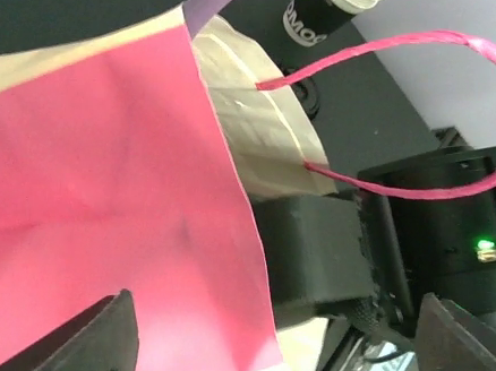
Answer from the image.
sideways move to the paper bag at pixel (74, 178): 73 mm left
